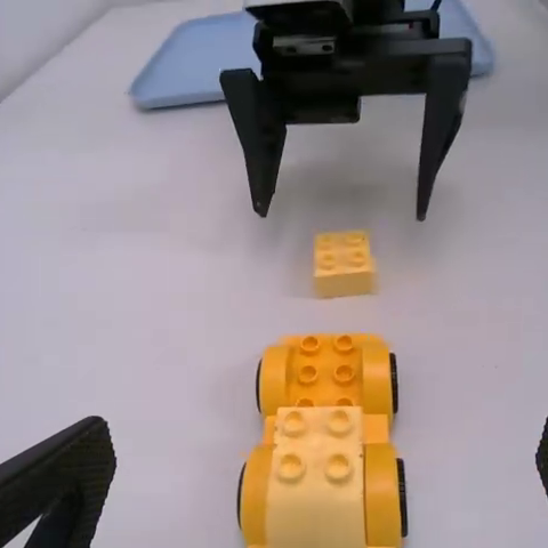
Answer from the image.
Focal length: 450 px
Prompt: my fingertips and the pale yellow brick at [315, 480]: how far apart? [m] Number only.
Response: 0.064

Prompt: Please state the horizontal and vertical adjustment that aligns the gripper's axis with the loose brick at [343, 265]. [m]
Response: 0.010 right, 0.030 down

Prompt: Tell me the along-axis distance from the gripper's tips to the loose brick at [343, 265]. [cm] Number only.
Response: 15.6

